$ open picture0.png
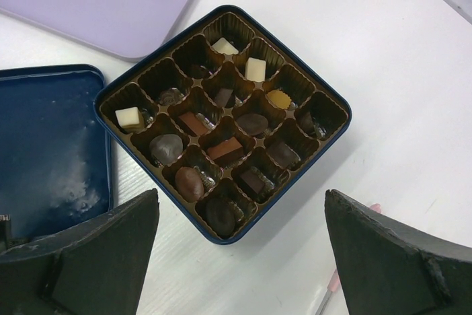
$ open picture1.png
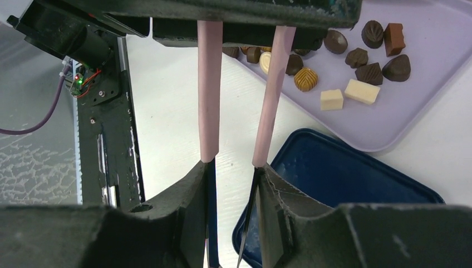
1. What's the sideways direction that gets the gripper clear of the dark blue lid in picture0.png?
right
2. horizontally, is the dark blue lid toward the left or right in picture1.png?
right
